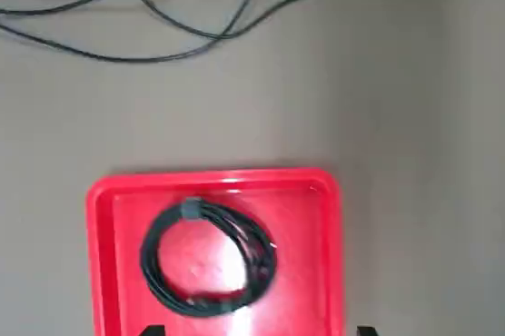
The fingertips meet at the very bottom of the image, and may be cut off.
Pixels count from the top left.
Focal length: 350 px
What's the approach-axis offset to the red tray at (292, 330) from the fingertips?
A. 27 inches
B. 12 inches
B.

To grab the red tray, do I steer left or right?
A. left
B. right
B.

